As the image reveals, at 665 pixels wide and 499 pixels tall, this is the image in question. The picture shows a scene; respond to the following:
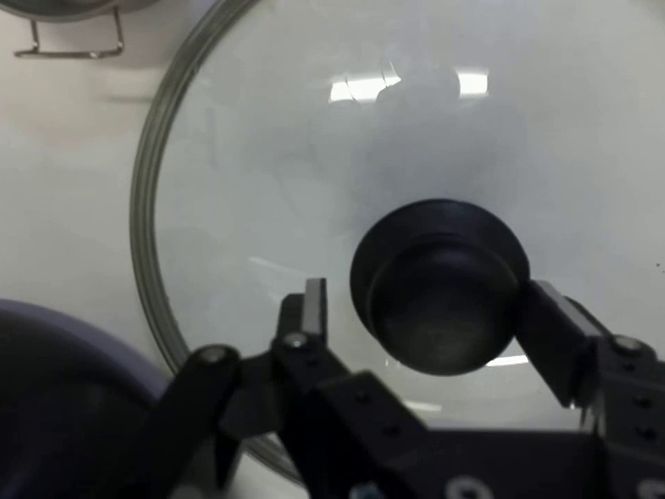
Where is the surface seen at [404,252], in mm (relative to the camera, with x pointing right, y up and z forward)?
(24, -1, 170)

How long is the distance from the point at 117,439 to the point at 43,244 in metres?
0.104

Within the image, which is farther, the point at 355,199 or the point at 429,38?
the point at 355,199

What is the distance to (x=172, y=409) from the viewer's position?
9.7 centimetres

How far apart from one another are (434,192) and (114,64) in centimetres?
14.3

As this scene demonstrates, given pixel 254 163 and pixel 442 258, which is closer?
pixel 442 258

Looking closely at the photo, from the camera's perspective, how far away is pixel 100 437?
0.191 meters

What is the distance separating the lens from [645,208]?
199mm

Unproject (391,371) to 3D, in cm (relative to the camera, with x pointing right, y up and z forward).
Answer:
(2.7, -5.6, 23.5)

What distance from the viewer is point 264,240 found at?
8.85 inches

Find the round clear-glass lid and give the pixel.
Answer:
(294, 193)

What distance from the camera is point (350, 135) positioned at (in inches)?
8.10

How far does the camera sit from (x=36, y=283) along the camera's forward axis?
250 mm

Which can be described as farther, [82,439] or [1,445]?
[82,439]

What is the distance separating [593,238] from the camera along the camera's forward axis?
8.05 inches

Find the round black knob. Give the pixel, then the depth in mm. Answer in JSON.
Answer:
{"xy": [439, 292], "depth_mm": 165}

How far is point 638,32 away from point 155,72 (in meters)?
0.184

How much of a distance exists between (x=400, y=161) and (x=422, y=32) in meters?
0.048

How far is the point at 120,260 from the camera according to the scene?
9.44 inches
